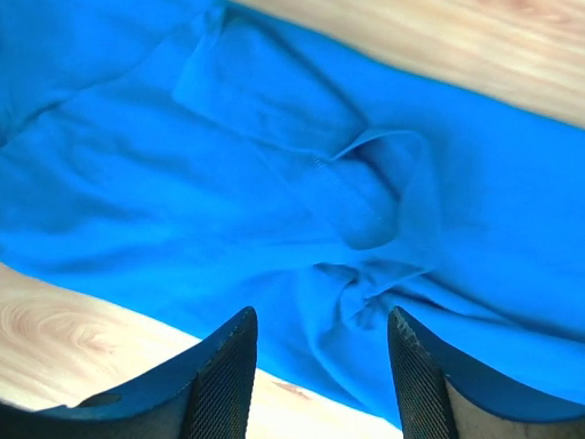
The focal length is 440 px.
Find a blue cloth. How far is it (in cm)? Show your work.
Location: (192, 160)
Edges: (266, 369), (377, 64)
Size in the image = √((377 - 266)² + (369 - 64)²) = 325 px
True size ≈ 18.2 cm
Depth = focal length × true size / size in the image = 440 × 18.2 / 325 = 24.6 cm
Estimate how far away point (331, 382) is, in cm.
26.4
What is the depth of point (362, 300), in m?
0.240
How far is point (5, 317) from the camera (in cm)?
29.2
